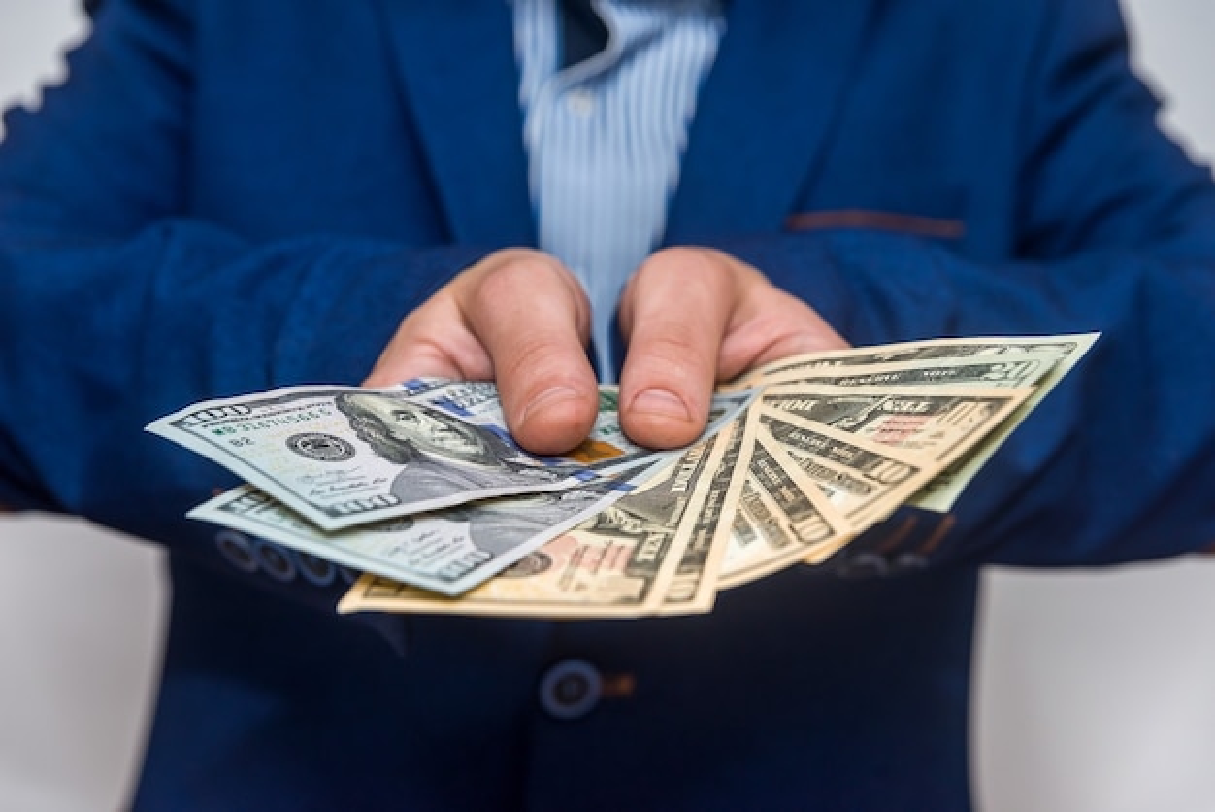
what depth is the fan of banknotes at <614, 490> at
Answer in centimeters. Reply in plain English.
The fan of banknotes at <614, 490> appears at a camera distance of 41.5 cm.
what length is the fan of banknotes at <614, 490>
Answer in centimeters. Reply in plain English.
The overall length of the fan of banknotes at <614, 490> works out to 21.2 cm.
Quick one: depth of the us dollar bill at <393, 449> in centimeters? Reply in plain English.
From the lens, the us dollar bill at <393, 449> is about 41.6 cm away.
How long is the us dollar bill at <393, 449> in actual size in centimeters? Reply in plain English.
Lengthwise, the us dollar bill at <393, 449> comes in at around 14.6 cm.
